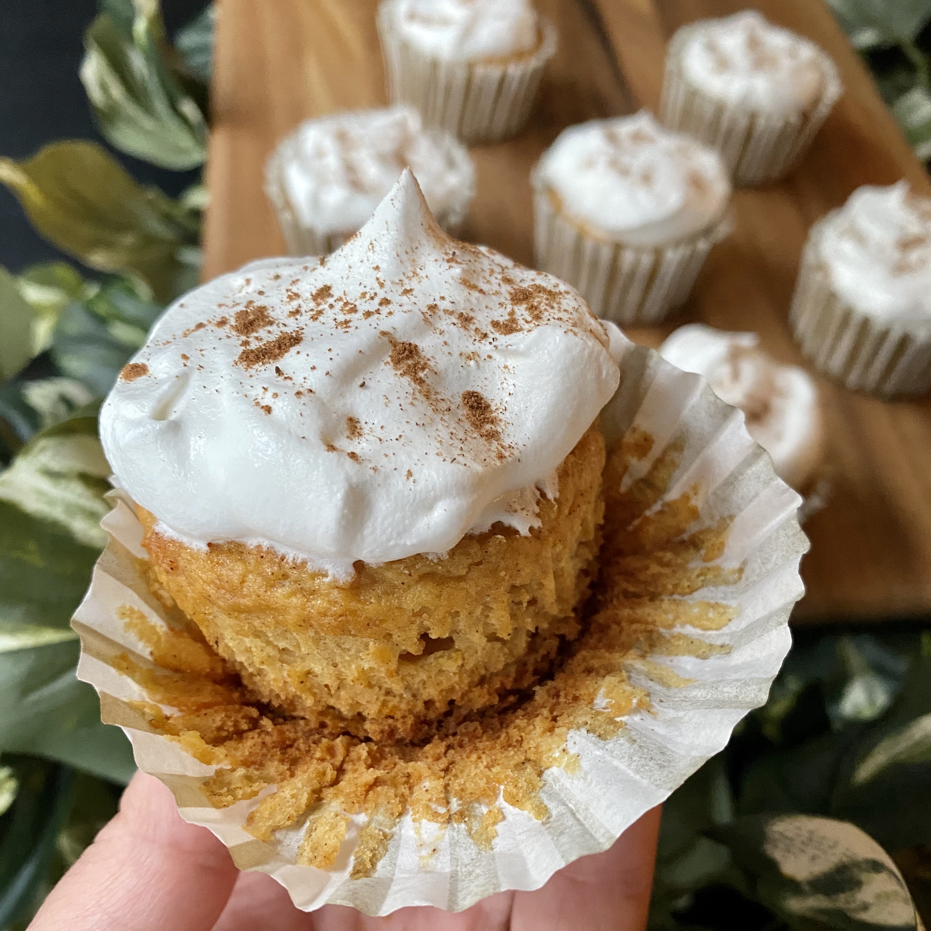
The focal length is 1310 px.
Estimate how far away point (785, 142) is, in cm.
43.8
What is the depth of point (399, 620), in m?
0.21
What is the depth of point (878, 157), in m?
0.47
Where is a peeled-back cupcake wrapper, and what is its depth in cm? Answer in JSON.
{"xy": [603, 763], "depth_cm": 21.2}
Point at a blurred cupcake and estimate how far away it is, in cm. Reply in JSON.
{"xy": [628, 213], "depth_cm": 38.1}
